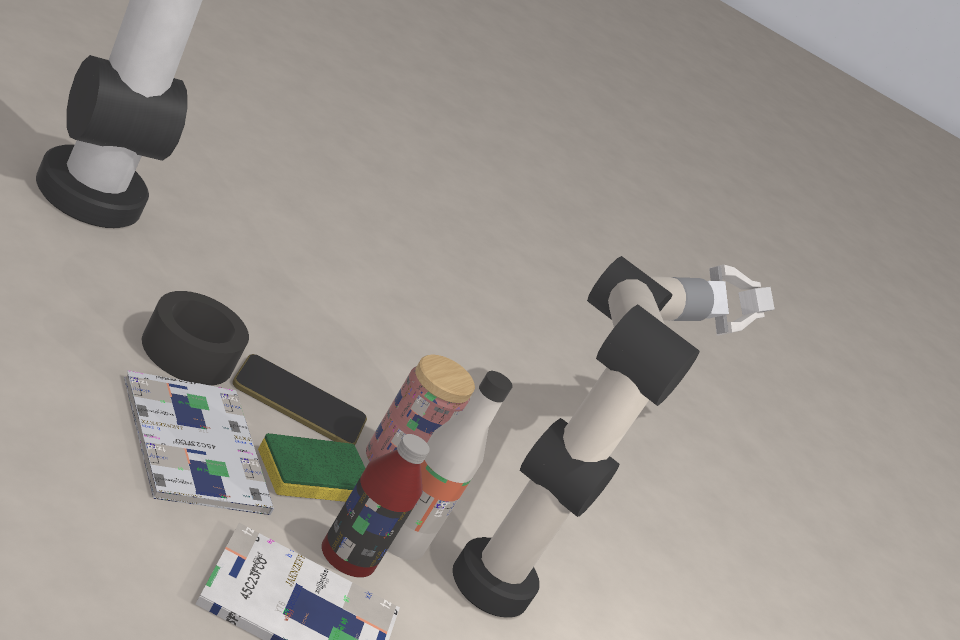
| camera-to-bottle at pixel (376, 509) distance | 5.1 ft |
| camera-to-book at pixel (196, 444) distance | 5.4 ft |
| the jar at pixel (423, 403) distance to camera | 5.6 ft |
